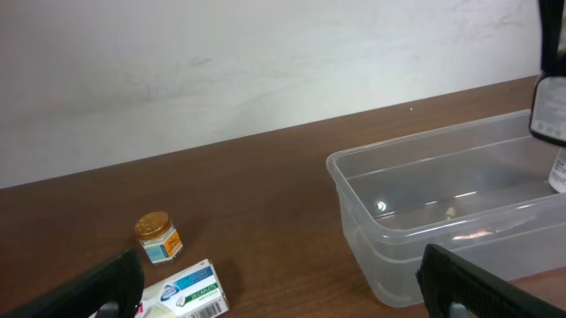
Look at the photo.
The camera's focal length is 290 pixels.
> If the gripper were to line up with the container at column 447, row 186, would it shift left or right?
right
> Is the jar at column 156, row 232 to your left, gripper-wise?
yes
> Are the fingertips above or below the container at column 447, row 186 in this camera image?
below
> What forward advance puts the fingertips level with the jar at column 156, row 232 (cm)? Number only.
17.5
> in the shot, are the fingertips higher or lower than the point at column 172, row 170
lower
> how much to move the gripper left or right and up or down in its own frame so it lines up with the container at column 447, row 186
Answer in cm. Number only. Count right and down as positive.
[19.7, 10.9]
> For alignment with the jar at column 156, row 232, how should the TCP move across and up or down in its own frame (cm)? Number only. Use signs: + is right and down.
[-14.0, 13.8]
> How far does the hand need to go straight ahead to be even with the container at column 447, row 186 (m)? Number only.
0.225
